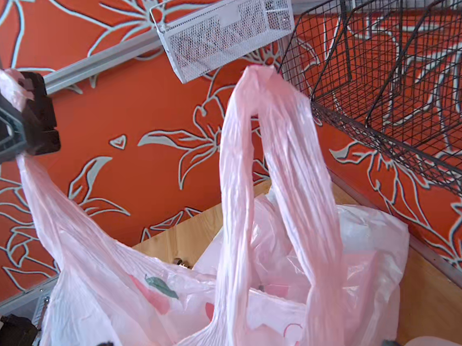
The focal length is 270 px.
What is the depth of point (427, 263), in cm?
48.5
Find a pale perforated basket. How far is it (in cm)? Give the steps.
Position in the image: (243, 22)
Edges: (167, 55), (290, 6)
Size in pixels = sqrt((290 - 167)^2 + (55 - 6)^2) = 132 px
Real size ≈ 25.3 cm
Depth = focal length * real size / size in pixels = 270 * 25.3 / 132 = 51.8 cm
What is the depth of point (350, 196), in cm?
68.5
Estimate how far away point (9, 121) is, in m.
0.196
